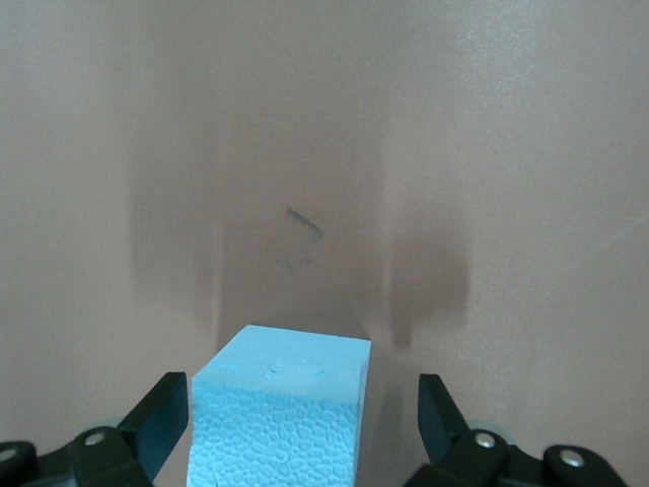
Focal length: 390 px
Distance of the light blue block from the gripper fingertips (cm)? Answer in a sentence.

Measured at the fingertips, my distance to the light blue block is 4.0 centimeters.

